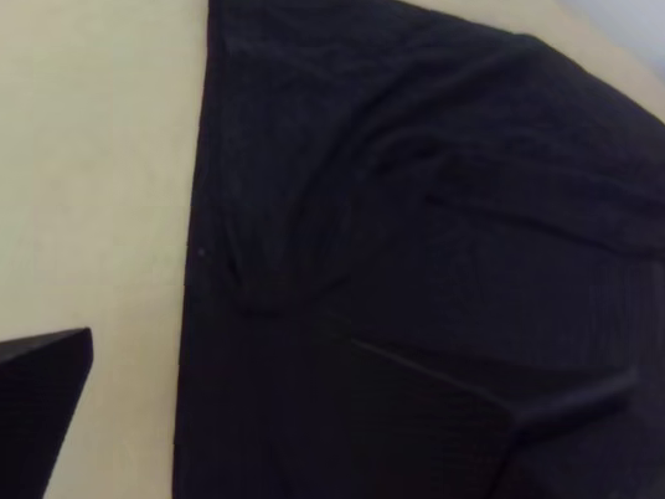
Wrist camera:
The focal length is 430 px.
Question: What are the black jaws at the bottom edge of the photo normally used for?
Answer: They are used for gripping and picking up objects.

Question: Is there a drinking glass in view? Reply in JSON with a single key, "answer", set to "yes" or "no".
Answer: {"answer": "no"}

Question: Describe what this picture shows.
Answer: A dark piece of fabric with some wrinkles lies on a pale yellowish surface, with the dark fingers of a gripper visible at the bottom.

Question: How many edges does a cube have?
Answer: Twelve edges

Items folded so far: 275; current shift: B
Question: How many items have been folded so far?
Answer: So far, 275 items have been folded.

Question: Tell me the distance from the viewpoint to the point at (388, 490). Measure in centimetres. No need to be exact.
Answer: 8 centimetres

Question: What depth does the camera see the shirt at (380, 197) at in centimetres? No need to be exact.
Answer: 22 centimetres

